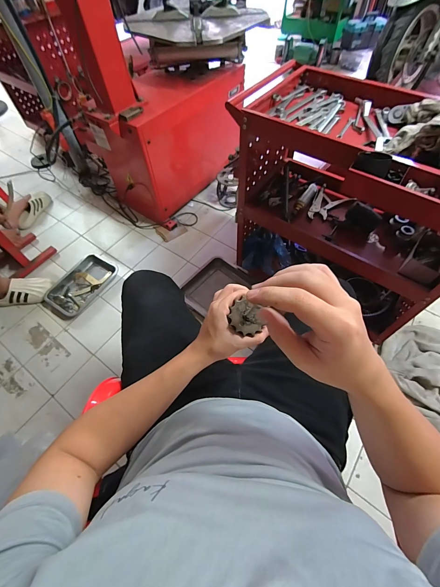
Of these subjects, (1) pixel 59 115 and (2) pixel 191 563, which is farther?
(1) pixel 59 115

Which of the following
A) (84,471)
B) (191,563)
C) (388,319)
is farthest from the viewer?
(388,319)

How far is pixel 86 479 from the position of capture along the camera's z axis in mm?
303

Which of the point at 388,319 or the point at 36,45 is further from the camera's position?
the point at 36,45

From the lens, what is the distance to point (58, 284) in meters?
1.21

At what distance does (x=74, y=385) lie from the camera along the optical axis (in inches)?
39.45

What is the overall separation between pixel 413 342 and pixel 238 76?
4.697ft

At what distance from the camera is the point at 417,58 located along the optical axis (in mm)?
1104

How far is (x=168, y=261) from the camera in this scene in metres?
1.32

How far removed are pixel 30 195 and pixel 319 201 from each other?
1497mm

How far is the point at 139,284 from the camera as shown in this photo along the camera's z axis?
585 millimetres

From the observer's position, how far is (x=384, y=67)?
108.0 centimetres

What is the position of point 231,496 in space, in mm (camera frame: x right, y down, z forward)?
(11, 186, 240)

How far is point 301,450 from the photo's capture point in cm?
34.0

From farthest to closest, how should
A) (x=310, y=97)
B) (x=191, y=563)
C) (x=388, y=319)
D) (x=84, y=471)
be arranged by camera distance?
1. (x=388, y=319)
2. (x=310, y=97)
3. (x=84, y=471)
4. (x=191, y=563)

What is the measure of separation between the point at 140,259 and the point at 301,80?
3.194 feet

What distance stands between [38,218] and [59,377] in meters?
0.96

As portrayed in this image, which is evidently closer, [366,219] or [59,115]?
[366,219]

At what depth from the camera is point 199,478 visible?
0.862 feet

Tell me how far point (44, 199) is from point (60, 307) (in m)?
0.75

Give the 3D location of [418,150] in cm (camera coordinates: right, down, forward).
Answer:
(45.2, -32.5, 59.6)

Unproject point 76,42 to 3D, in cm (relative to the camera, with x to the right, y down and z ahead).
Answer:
(-46.5, -81.2, 84.6)

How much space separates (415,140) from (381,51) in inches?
31.69
